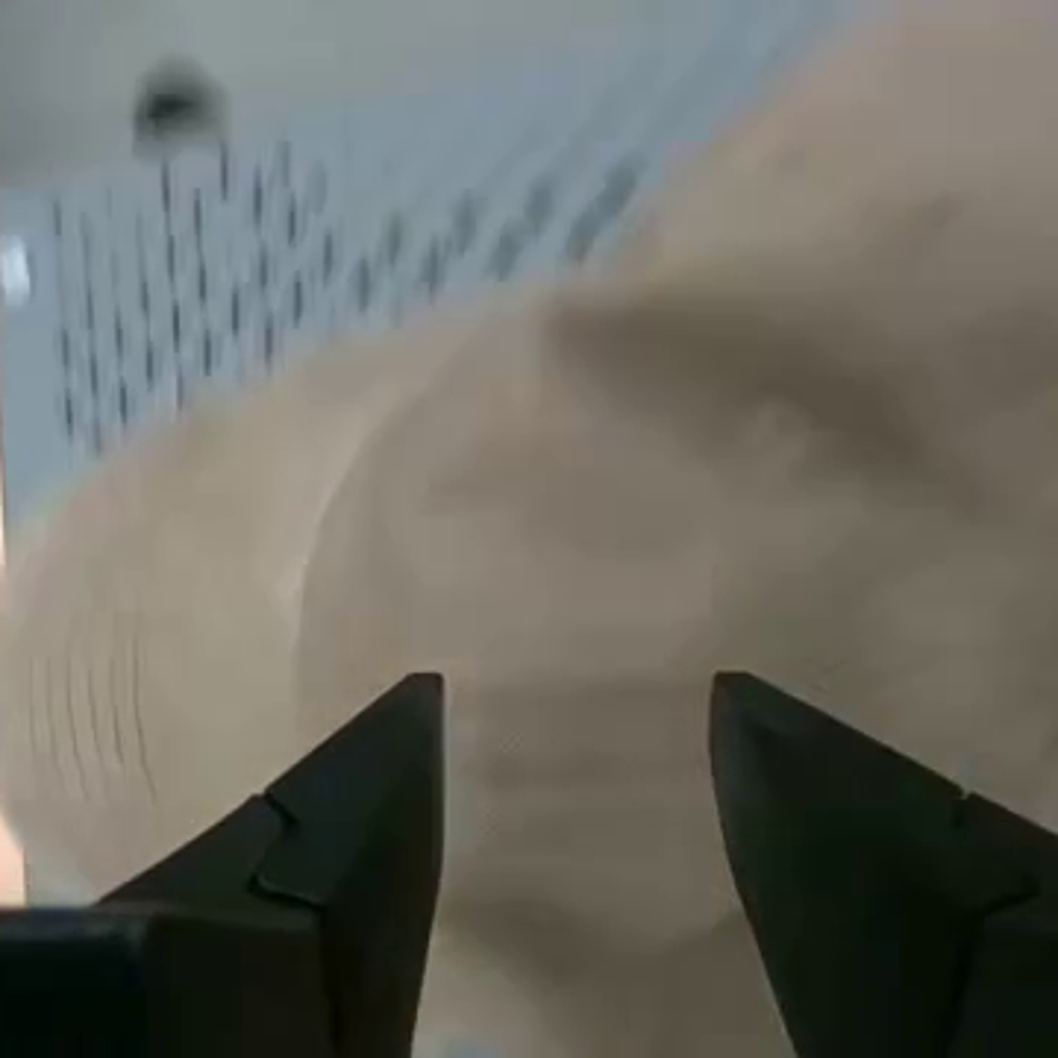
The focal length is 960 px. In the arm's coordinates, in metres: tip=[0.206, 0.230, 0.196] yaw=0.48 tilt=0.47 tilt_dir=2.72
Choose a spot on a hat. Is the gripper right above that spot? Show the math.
Hat: at (712, 471)
Spot straight below the gripper: (648, 648)
Gap right in the picture ≈ 0.011 m
Gap up in the picture ≈ 0.032 m
Picture right, in the arm's axes = (cos(yaw), sin(yaw)) = (cos(0.48), sin(0.48)) = (0.887, 0.462)
Picture up, in the arm's axes = (-sin(yaw), cos(yaw)) = (-0.462, 0.887)
Move = gap right · picture right + gap up · picture up = 0.011 · (0.887, 0.462) + 0.032 · (-0.462, 0.887) = (-0.005, 0.033) m
New position = tip + move = (0.206, 0.230) + (-0.005, 0.033) = (0.201, 0.263) m
Distance to move = √((-0.005)² + 0.033²) = 0.033 m
Lined up (within 0.02 m)? 0.033 ≥ 0.02, so no
